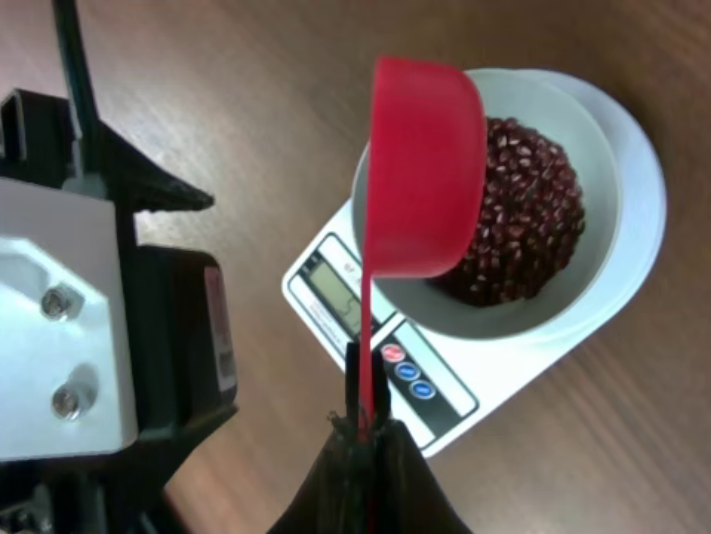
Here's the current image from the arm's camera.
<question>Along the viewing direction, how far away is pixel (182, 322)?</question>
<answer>approximately 4.3 in</answer>
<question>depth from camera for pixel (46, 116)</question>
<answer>approximately 6.0 in</answer>
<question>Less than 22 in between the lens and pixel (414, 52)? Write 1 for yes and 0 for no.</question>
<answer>1</answer>
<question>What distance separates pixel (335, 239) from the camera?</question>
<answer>approximately 12.4 in</answer>
